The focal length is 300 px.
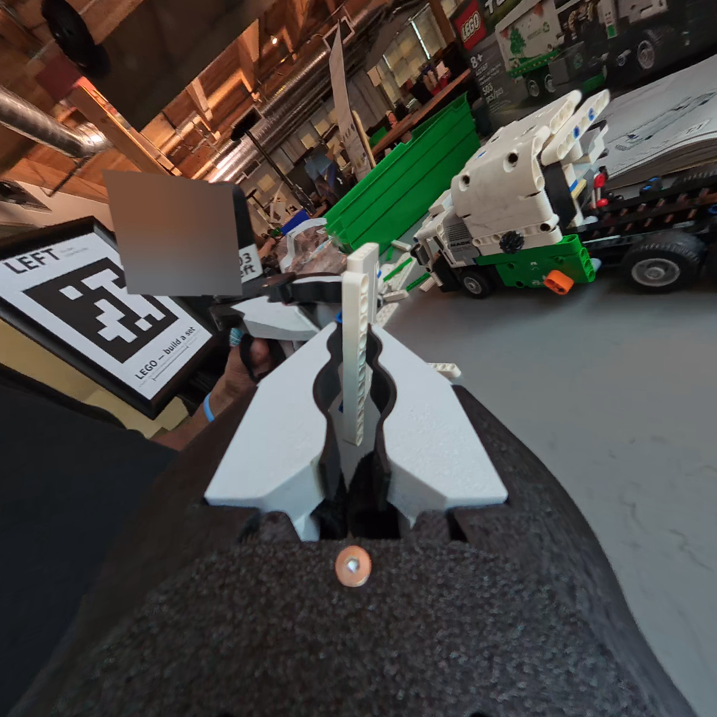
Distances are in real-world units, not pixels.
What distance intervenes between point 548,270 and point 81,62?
433.3cm

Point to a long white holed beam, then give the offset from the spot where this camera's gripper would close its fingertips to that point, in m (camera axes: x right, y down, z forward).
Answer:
(359,349), offset (0.001, 0.011, -0.022)

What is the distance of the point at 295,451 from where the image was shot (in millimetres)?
74

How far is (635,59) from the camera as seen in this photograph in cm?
31.7

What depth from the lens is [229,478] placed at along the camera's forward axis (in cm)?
6.8

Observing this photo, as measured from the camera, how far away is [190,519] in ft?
0.20

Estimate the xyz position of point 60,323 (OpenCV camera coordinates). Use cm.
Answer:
(-43.2, -5.1, 43.6)

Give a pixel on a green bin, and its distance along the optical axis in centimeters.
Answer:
(403, 182), 50.4 centimeters

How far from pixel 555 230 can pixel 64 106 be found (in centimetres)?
468.2

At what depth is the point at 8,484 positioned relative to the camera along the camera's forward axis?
0.19 meters

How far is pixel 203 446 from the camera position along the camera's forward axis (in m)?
0.07

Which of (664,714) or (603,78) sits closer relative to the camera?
(664,714)

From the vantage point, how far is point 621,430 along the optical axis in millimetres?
130

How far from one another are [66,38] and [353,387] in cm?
425.8

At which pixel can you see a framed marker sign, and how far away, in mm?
[97, 310], 482 mm

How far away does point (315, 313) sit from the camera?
24.3 centimetres

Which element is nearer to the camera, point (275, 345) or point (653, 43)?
point (275, 345)

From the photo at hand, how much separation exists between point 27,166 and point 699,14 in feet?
19.08

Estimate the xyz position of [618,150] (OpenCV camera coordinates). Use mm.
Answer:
(230, -184, 266)

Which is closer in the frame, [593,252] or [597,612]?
[597,612]

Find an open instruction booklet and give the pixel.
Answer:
[659, 128]
